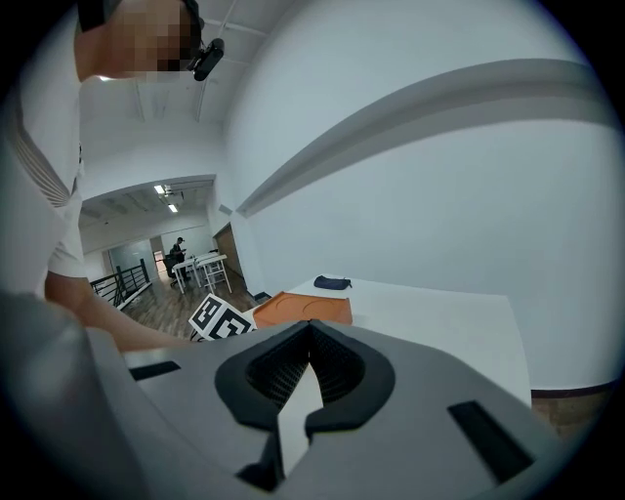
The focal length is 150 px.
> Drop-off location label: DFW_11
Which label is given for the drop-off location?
DFW_11
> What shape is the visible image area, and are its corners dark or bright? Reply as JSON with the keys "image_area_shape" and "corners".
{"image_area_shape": "rounded", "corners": "dark"}
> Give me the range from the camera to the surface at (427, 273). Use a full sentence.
The scene depth at the surface at (427, 273) is 0.583 m.
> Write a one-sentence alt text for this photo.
A wide-angle view over a gripper's dark jaws shows a white table with an orange item and a dark pouch-like item, with a person close by on the left.
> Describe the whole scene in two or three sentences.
A gripper with black ridged jaws fills the foreground, in front of a white table that holds an orange item and a dark pouch-like item beside a plain pale wall. A person in a light top stands close on the left, and a black-and-white patterned marker is visible near the table. Further back, the room opens out to a wood-look floor, dark railings and another person near some white tables.
